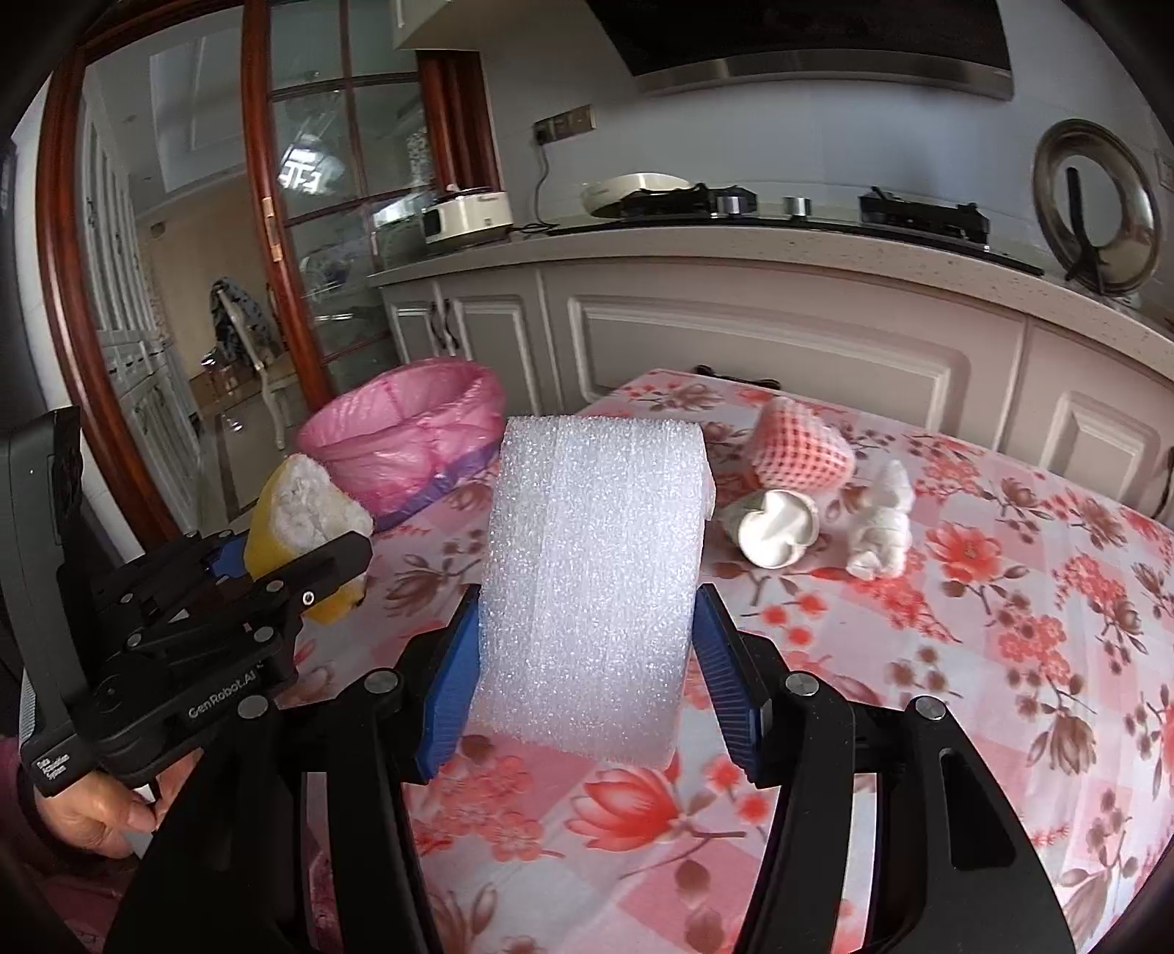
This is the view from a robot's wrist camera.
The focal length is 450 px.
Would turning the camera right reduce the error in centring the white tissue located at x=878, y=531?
yes
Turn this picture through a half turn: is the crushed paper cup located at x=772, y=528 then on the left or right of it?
left
